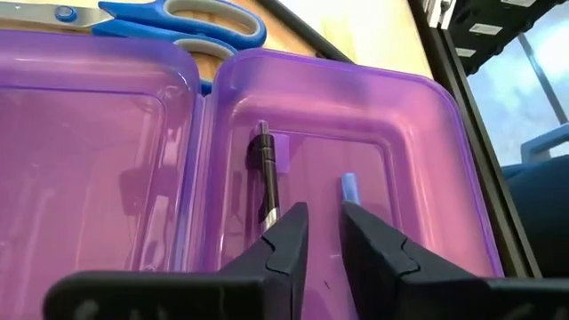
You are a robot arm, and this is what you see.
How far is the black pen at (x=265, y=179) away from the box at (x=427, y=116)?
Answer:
4.6 inches
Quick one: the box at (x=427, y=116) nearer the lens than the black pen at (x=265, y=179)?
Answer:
no
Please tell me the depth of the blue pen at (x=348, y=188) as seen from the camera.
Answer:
6.8 inches
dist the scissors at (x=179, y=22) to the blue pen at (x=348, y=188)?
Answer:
5.9 inches
